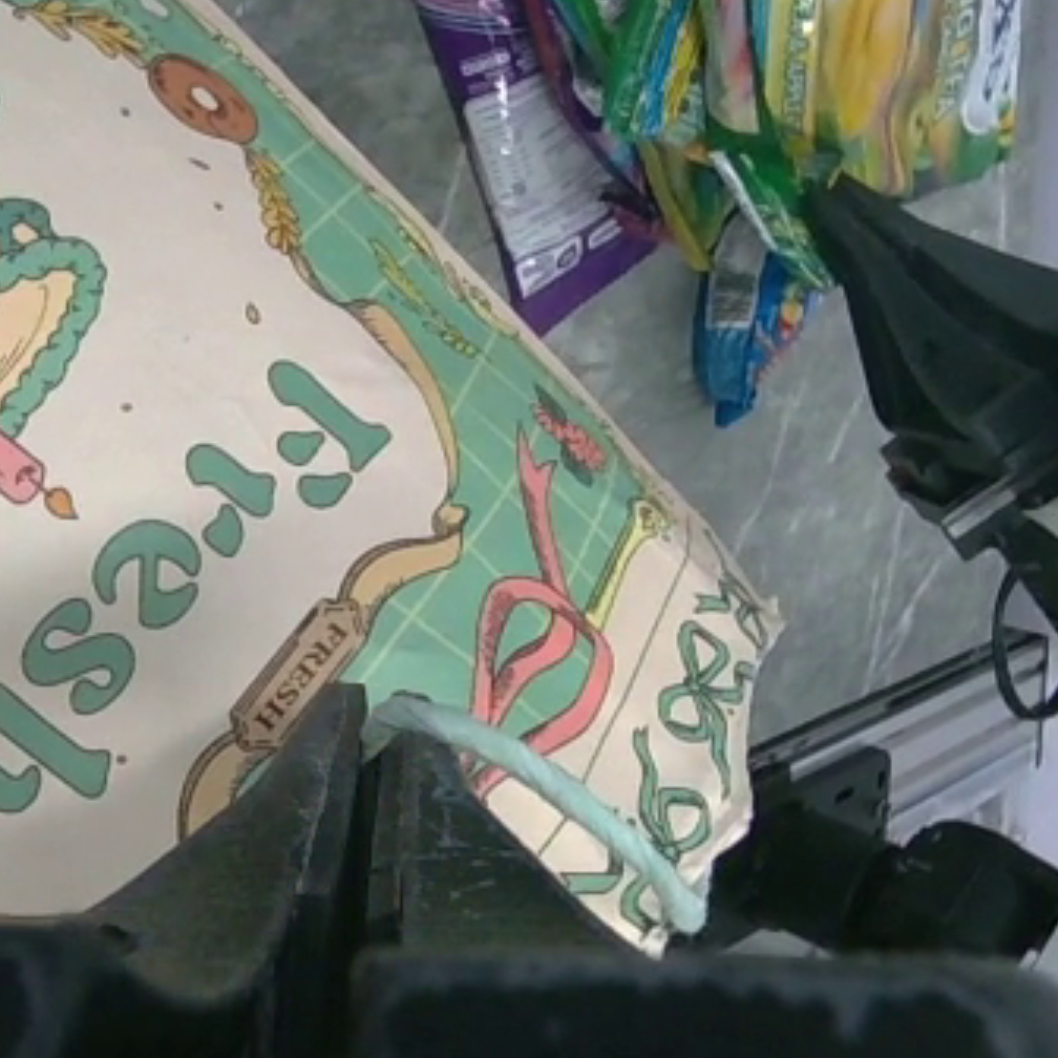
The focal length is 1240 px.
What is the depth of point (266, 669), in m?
0.179
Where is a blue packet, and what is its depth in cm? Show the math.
Location: (732, 344)
Edges: (697, 303), (781, 345)
Span in pixels = √((781 - 697)² + (345 - 303)²) = 94 px
Real span ≈ 4.0 cm
Distance from the camera = focal length · real span / span in pixels = 1240 · 4.0 / 94 = 52.8 cm
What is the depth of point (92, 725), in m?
0.174
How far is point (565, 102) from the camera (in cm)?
41.5
